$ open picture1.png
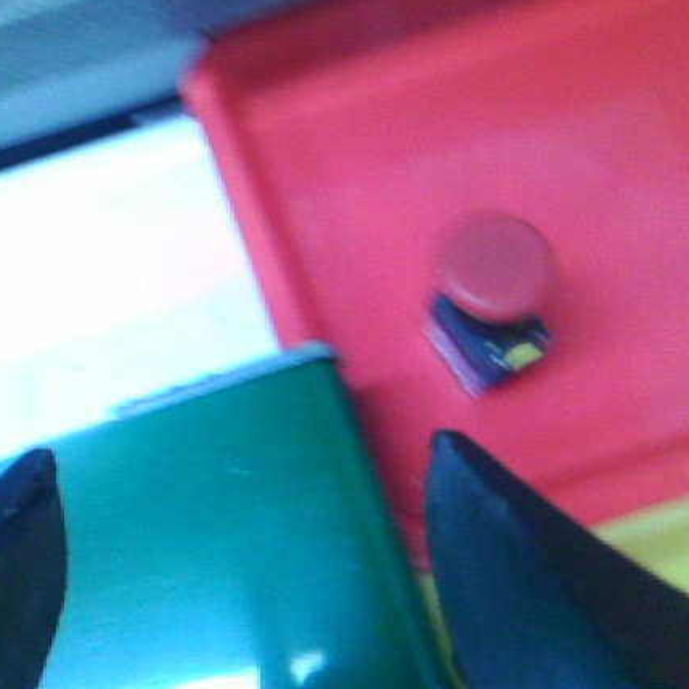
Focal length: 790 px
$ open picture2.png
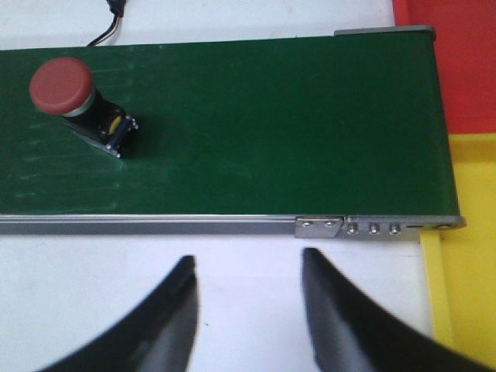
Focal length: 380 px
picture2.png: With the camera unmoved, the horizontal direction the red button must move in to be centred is right.
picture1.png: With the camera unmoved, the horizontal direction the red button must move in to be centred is left.
